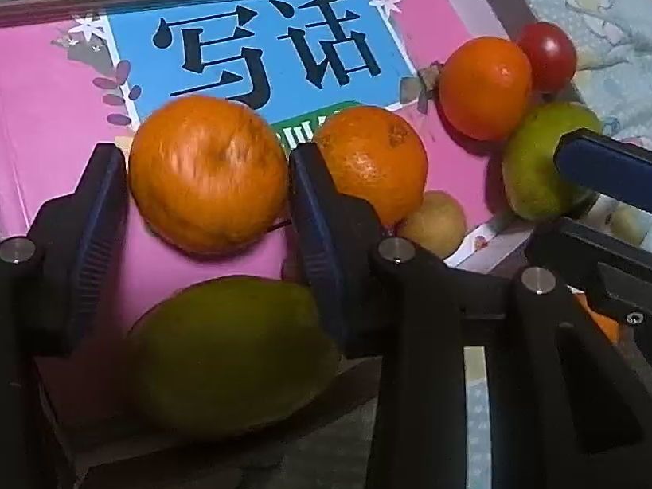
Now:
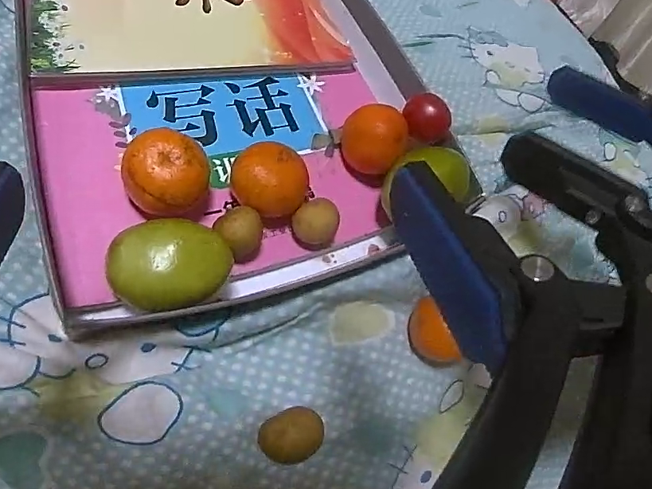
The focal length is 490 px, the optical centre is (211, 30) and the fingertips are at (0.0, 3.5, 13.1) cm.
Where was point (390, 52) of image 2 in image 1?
out of view
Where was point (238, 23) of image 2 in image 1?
out of view
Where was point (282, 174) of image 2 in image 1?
[399, 167]
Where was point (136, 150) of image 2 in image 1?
[162, 143]
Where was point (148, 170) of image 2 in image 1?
[190, 183]
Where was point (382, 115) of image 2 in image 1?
[504, 55]
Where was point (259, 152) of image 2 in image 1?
[359, 130]
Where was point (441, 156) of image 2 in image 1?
[579, 116]
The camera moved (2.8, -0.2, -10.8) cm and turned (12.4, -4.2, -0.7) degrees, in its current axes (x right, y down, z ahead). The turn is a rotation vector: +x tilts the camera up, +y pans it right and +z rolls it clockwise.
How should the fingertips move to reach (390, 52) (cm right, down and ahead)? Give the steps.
Match in image 1: out of view, so can't triangulate
Depth by eye ≈ 31.1 cm
Right of the camera ≈ 11.9 cm
Down from the camera ≈ 1.5 cm
Offset = (right, down, depth) - fingertips = (11.9, 1.5, 31.1) - (0.0, 3.5, 13.1) = (11.9, -2.0, 18.0) cm
If I closed now, would that point be between the fingertips? no
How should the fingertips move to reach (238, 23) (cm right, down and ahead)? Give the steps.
Match in image 1: out of view, so can't triangulate
Depth by eye ≈ 31.3 cm
Right of the camera = (x - centre x) · depth / focal length = (238 - 211) · 31.3 / 490 = 1.7 cm
Down from the camera = (y - centre y) · depth / focal length = (23 - 30) · 31.3 / 490 = -0.4 cm
Offset = (right, down, depth) - fingertips = (1.7, -0.4, 31.3) - (0.0, 3.5, 13.1) = (1.7, -3.9, 18.2) cm
If I closed now, would that point be between the fingertips? no
